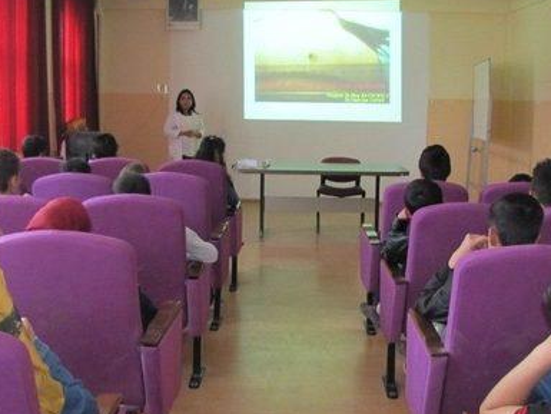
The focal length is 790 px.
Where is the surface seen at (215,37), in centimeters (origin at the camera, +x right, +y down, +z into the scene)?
(-76, -212, 990)

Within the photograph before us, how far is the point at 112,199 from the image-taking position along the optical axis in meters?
3.02

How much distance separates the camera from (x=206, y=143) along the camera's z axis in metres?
6.24

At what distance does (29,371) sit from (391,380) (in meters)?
2.41

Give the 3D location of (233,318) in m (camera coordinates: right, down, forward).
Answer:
(-0.25, 0.66, 4.67)

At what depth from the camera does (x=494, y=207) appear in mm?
2508

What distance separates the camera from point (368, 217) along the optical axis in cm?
873

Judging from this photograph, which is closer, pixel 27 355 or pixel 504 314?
pixel 27 355

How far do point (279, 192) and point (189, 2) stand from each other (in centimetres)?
268

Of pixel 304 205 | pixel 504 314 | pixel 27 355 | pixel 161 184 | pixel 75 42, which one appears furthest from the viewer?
pixel 75 42

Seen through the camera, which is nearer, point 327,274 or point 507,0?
point 327,274

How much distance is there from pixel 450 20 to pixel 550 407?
354 inches

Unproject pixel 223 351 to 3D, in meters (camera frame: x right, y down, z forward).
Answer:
(-0.27, 0.75, 4.06)

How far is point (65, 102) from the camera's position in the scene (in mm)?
8980

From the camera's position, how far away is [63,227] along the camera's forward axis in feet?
8.55

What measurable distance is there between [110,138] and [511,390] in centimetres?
471

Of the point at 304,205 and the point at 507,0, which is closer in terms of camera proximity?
the point at 304,205

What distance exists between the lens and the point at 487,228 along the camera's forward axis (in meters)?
3.09

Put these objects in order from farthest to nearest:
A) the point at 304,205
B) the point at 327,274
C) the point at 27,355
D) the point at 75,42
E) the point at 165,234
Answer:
the point at 75,42
the point at 304,205
the point at 327,274
the point at 165,234
the point at 27,355

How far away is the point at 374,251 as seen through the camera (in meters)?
4.08

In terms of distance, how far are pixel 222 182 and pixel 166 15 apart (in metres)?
5.28

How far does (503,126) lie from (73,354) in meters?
8.62

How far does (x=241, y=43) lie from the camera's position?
9.84 meters
